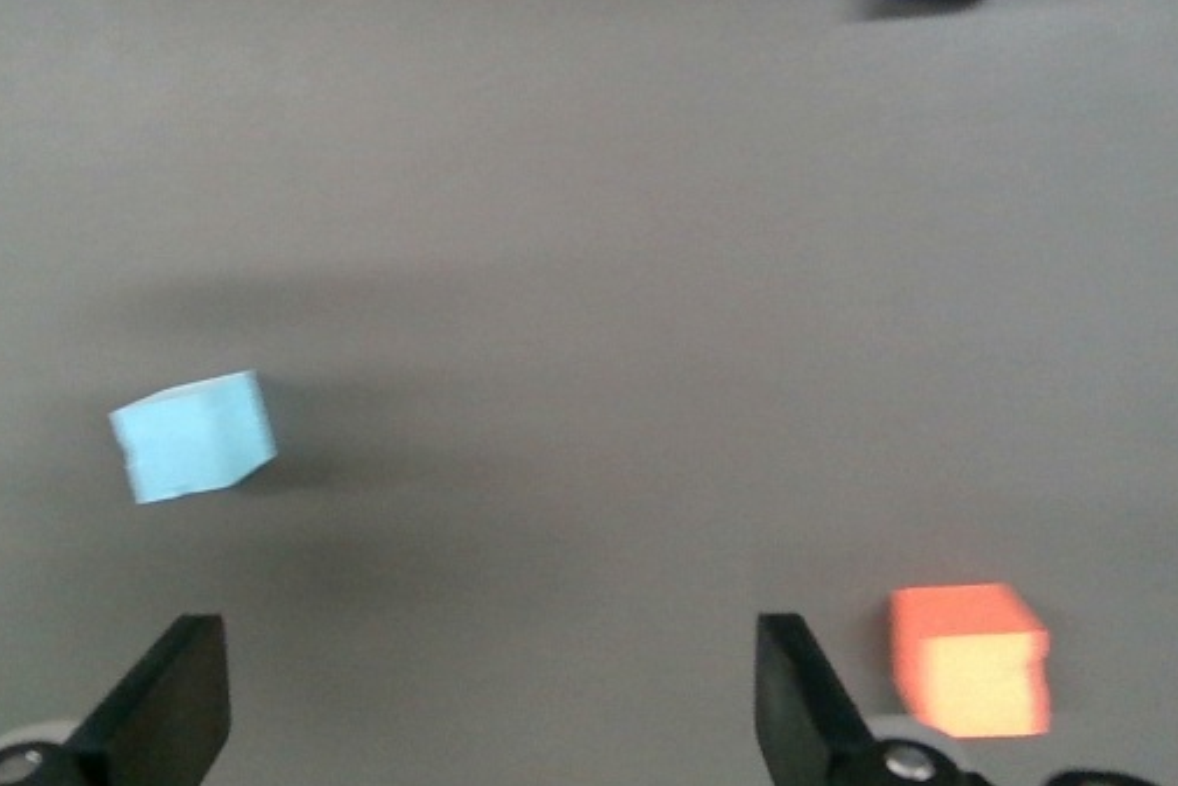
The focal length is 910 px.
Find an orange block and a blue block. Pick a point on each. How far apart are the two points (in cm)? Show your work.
Orange block: at (971, 644), depth ≈ 49.8 cm
Blue block: at (192, 439), depth ≈ 51.4 cm
Difference across the image ≈ 45.2 cm
Depth difference = 51.4 - 49.8 = 1.6 cm
Total distance = sqrt(difference across the image^2 + depth difference^2) = sqrt(45.2^2 + 1.6^2) = 45.2 cm
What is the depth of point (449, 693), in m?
0.605
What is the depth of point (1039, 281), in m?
0.518
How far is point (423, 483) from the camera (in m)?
0.582
